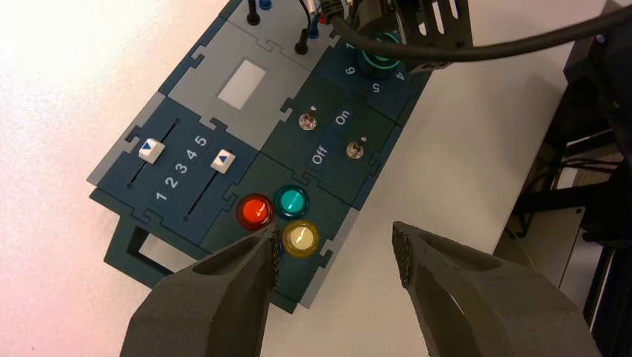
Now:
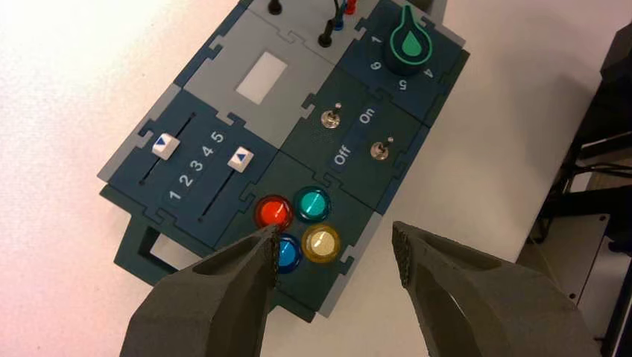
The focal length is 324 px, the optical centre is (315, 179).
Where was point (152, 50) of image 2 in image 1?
[139, 60]
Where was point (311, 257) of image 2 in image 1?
[292, 251]
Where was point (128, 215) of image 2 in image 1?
[117, 216]
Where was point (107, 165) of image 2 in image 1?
[96, 170]
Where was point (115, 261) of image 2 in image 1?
[106, 261]
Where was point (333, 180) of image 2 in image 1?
[311, 178]
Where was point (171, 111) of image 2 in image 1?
[156, 118]
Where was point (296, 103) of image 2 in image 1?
[275, 107]
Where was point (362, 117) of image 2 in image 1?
[338, 119]
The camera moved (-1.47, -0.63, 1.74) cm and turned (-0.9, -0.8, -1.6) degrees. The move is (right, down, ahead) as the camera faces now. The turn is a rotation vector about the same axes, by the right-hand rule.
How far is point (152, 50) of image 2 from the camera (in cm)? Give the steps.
Match in image 1: (139, 60)
Lens distortion: small
Corrected for the turn = (139, 60) rotated by (0.9, 0.8, 1.6) degrees = (147, 50)
Parallax in x = 147 - 152 = -5 px, too small to triangulate
Estimated depth: about 36.2 cm
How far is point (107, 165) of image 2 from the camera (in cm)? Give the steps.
Match in image 1: (96, 170)
Lens distortion: small
Corrected for the turn = (96, 170) rotated by (0.9, 0.8, 1.6) degrees = (103, 159)
Parallax in y = 159 - 165 = -6 px, too small to triangulate
Estimated depth: about 25.3 cm
